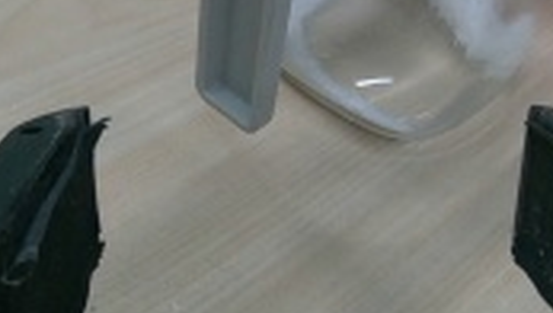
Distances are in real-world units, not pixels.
The point at <123, 71> and the point at <36, 183> sit about 5 inches from each other.
The direct distance between the point at <190, 138> and the point at <436, 180> works out to 3 inches.
The depth at the point at <123, 71> is 8 inches.
In camera coordinates, the point at <36, 183> has a depth of 3 inches.
